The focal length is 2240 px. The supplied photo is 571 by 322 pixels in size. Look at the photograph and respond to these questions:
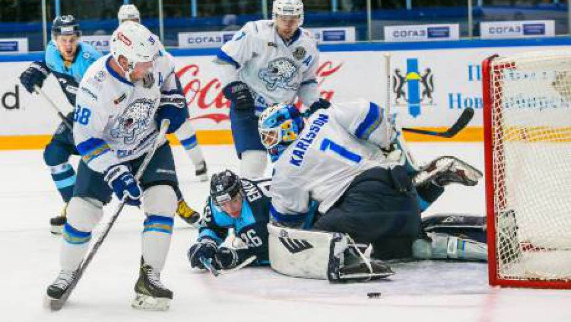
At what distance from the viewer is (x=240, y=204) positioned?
9.31m

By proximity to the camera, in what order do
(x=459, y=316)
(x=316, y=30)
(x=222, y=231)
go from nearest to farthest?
(x=459, y=316) → (x=222, y=231) → (x=316, y=30)

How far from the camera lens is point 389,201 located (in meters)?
9.03

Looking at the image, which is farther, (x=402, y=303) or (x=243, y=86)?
(x=243, y=86)

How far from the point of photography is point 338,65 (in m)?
17.7

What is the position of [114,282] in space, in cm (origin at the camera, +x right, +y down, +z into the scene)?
(-71, 51, 937)

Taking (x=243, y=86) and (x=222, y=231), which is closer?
(x=222, y=231)

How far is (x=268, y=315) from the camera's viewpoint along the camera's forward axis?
8100 mm

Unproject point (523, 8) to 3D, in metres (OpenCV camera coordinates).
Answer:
(1.96, -1.26, 18.45)

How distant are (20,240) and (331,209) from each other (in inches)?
109

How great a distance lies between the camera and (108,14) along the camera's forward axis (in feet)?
63.9

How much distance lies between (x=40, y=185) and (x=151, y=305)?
6.73 meters

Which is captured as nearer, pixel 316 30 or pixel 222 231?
pixel 222 231

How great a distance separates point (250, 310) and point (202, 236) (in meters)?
1.18

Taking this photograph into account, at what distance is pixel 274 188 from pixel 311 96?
297cm

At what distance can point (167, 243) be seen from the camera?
8.37m

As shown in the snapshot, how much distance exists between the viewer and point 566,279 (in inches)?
340

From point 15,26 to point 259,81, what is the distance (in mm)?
7464

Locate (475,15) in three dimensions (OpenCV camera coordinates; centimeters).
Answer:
(155, -119, 1830)

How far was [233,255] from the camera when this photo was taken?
30.8ft

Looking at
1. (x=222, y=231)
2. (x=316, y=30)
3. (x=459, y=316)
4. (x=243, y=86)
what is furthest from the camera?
(x=316, y=30)

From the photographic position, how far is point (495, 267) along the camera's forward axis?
868 cm

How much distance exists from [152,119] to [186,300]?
27.9 inches
